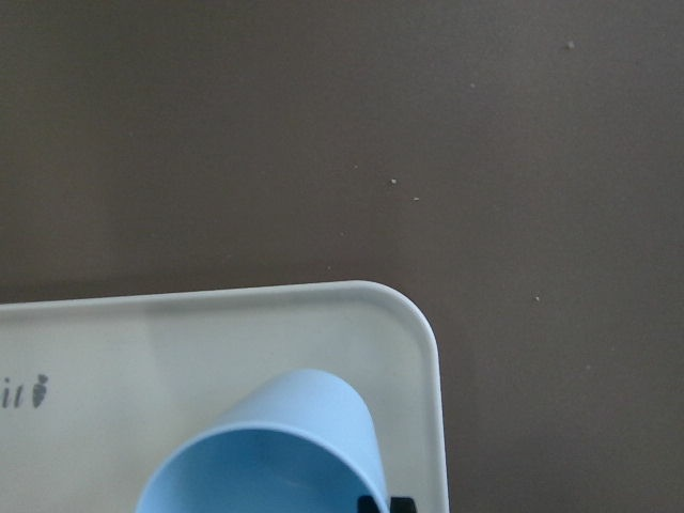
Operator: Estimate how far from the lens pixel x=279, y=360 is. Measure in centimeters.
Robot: I'd say 23.2cm.
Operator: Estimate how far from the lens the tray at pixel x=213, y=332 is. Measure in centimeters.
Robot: I'd say 23.5cm.
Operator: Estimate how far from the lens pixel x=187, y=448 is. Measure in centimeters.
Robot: I'd say 17.9cm.
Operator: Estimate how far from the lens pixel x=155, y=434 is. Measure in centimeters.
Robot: I'd say 24.0cm.
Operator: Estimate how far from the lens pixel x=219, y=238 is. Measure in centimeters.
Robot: I'd say 23.4cm.
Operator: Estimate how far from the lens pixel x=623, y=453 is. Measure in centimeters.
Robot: I'd say 22.0cm.
